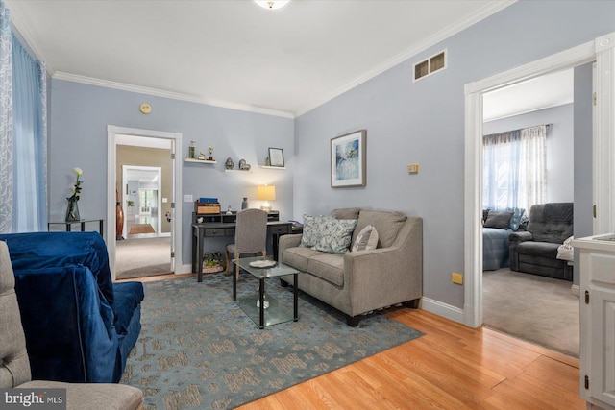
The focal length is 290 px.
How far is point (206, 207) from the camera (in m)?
4.35
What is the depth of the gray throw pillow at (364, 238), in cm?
292.4
